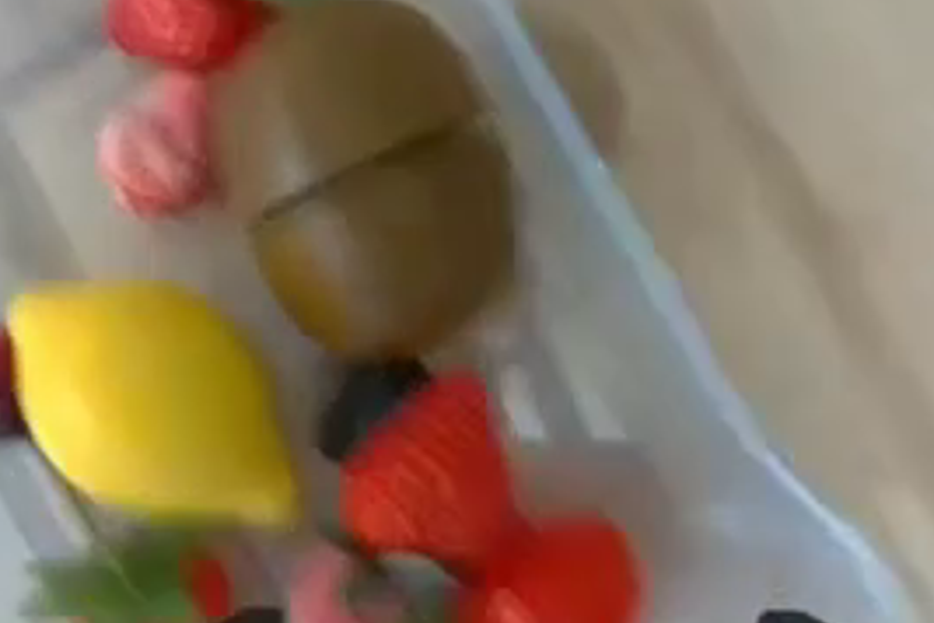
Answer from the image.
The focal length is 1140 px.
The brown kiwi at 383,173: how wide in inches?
1.8 in.
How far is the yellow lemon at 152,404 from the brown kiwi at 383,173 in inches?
2.3 in.
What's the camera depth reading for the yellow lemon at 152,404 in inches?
8.1 in.
